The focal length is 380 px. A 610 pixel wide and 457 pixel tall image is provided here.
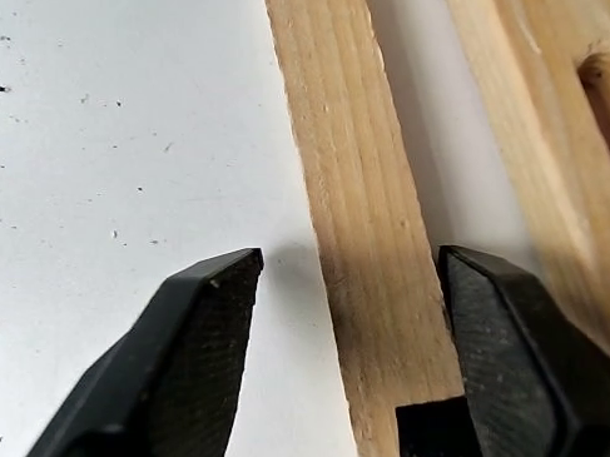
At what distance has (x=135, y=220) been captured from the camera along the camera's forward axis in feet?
0.385

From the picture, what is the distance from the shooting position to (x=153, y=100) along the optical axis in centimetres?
12.3

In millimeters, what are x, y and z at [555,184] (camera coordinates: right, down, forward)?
(56, -10, 81)

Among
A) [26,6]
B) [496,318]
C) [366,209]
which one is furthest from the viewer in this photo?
[26,6]

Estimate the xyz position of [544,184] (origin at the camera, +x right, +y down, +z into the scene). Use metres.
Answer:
(0.056, -0.010, 0.085)

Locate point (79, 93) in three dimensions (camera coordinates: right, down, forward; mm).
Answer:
(-70, -42, 127)

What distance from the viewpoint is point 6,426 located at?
111 millimetres

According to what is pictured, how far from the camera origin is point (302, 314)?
0.108m

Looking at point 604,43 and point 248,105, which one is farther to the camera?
point 248,105

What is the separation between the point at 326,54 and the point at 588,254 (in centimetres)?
8.3

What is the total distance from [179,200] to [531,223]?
0.325 feet

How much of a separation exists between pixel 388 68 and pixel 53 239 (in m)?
0.113

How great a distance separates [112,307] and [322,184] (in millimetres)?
70

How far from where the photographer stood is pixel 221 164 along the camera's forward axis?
0.118 m

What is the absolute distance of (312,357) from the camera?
4.13 inches

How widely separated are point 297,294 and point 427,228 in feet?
0.138

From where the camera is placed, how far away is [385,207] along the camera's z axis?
3.78 inches

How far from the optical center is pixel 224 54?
0.123m

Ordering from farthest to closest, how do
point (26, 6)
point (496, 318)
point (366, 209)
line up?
point (26, 6) > point (366, 209) > point (496, 318)

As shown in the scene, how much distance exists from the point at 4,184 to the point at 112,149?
3.4 centimetres

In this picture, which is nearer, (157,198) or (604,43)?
(604,43)

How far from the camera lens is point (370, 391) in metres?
0.088

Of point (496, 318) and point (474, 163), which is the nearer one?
point (496, 318)
